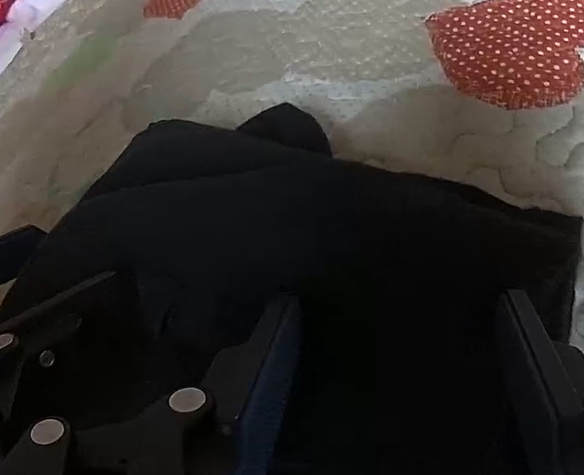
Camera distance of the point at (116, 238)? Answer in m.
0.159m.
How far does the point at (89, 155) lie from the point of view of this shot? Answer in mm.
283mm.
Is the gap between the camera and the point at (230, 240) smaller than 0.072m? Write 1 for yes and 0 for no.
0
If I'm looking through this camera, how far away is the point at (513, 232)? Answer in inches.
4.7in.
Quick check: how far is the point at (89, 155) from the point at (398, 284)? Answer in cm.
22.8cm.
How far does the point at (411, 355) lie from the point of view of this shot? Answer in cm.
11.8cm.
